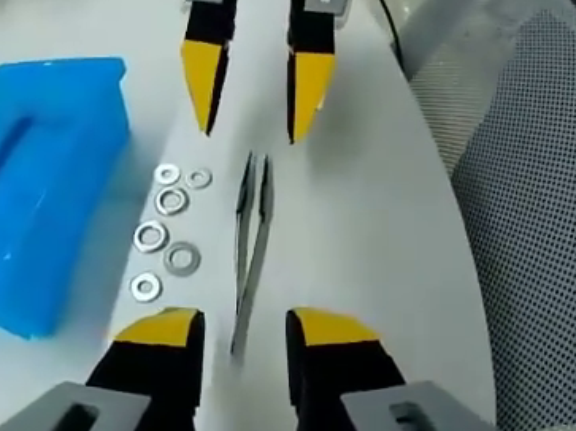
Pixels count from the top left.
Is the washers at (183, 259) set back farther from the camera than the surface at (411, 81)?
Nope.
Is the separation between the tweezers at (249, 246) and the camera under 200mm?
Yep.
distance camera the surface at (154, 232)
170mm.
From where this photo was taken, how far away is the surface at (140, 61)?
257mm.
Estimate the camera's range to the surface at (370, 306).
162mm.
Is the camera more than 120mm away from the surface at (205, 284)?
Yep.
